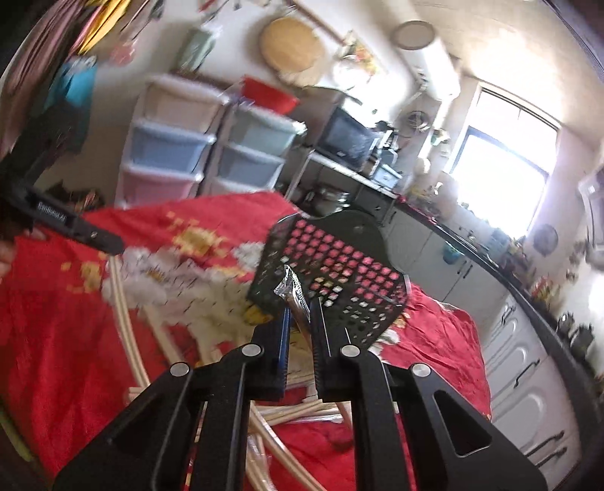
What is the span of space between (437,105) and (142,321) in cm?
265.7

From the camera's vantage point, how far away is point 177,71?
587 millimetres

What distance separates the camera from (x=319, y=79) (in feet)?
3.804

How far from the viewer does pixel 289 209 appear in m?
0.715

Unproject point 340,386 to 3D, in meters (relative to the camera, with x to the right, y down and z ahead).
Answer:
(0.012, 0.042, 0.061)

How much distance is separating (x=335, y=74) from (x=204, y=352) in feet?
5.441

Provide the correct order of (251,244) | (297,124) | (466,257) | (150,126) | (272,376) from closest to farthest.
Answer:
(272,376) → (251,244) → (150,126) → (297,124) → (466,257)

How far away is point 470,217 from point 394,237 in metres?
0.918

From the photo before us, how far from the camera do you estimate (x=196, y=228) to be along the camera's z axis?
384 millimetres

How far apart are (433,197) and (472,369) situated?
6.929ft

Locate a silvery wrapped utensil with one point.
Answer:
[293,291]

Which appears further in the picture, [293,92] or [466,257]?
[466,257]

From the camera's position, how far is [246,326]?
255 mm

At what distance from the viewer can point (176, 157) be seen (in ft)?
2.383

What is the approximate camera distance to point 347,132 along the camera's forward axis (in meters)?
1.094

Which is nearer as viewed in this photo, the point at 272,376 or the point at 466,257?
the point at 272,376

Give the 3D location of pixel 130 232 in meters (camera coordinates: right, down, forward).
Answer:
(-0.261, -0.026, 0.288)

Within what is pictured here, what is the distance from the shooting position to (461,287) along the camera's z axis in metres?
1.490
